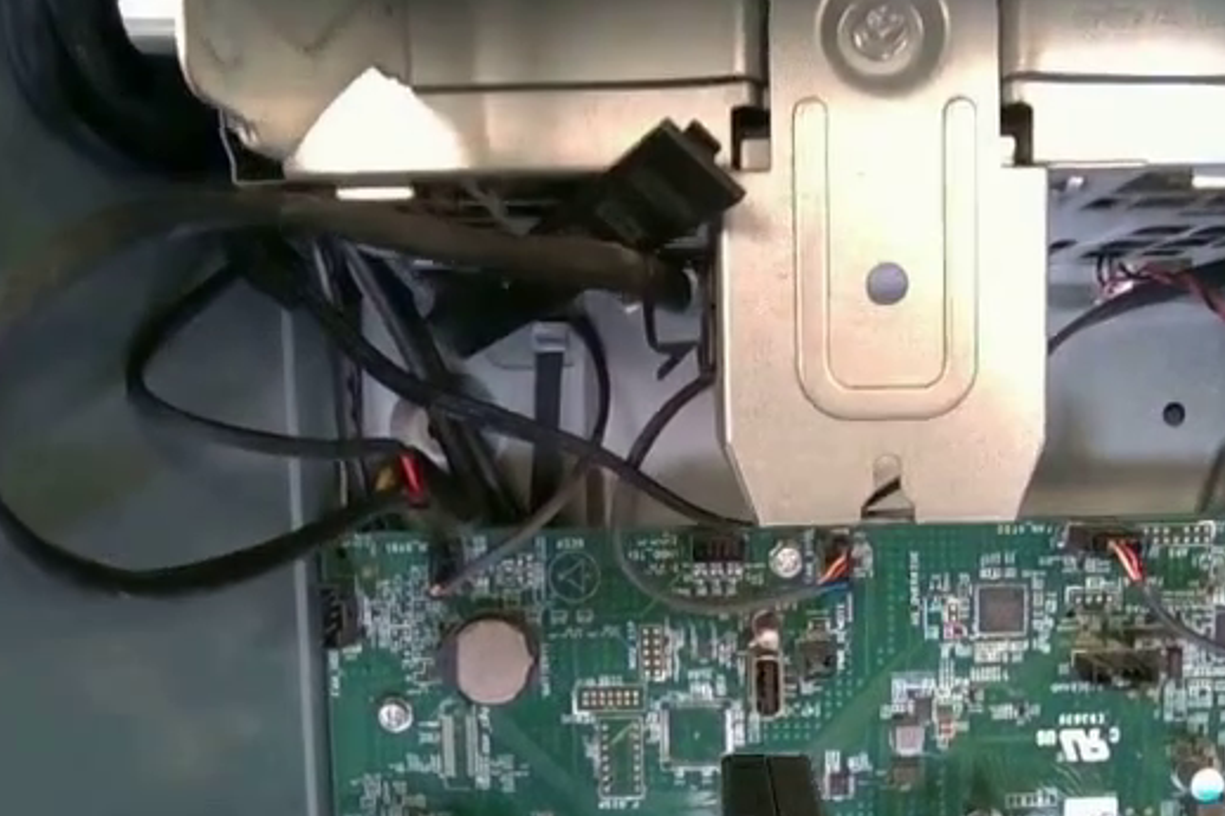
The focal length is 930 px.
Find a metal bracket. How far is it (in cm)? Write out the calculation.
Pixel: (890, 225)
Edge pixels: (724, 234), (1044, 234)
Apparent span = 1044 - 724 = 320 px
Real span ≈ 4.8 cm
Depth = focal length · real span / apparent span = 930 · 4.8 / 320 = 13.9 cm
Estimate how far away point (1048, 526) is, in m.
0.224
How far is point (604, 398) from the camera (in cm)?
23.4
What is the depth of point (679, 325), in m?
0.230
